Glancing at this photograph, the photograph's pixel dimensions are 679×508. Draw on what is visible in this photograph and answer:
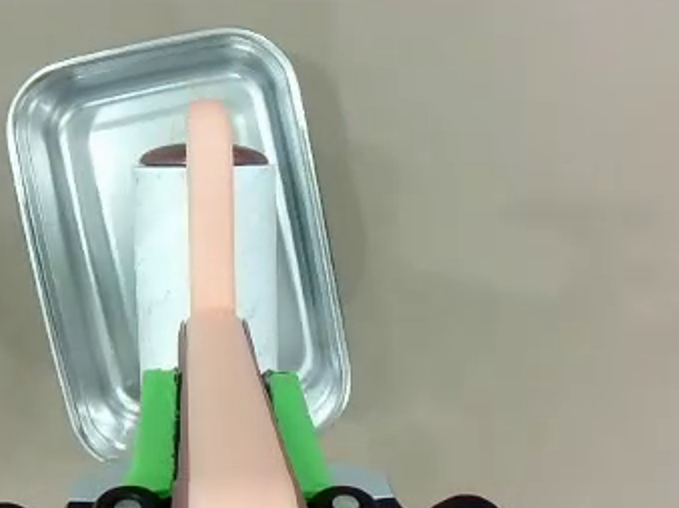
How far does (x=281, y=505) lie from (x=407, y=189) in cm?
28.0

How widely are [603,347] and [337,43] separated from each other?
0.737ft

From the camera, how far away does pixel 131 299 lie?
13.78 inches

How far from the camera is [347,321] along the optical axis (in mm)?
372

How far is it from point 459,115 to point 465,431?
170mm

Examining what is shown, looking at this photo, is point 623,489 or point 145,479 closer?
point 145,479

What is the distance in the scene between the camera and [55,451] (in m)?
0.36

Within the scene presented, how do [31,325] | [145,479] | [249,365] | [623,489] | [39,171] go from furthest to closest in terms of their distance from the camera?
[623,489] > [31,325] > [39,171] > [249,365] > [145,479]

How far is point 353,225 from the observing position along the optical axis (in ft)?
1.20

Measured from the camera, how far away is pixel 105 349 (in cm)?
34.8

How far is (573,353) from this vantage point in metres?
0.40

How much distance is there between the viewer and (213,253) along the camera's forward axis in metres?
0.16

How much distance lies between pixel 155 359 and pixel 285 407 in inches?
2.84

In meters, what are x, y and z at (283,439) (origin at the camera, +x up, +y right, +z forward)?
(-0.033, -0.009, 0.126)

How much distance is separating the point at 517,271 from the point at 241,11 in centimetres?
19.8

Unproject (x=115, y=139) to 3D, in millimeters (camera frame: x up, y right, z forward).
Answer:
(57, -110, 343)

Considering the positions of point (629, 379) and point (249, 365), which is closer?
point (249, 365)

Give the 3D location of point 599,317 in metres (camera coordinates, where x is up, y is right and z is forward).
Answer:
(-0.036, 0.149, 0.395)

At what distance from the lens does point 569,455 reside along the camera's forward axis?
15.86 inches

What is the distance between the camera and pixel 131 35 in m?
0.34

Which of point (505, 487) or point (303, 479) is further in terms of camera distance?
point (505, 487)

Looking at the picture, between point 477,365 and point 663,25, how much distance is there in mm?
224

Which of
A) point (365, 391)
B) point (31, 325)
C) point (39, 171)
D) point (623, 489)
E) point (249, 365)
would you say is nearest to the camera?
point (249, 365)
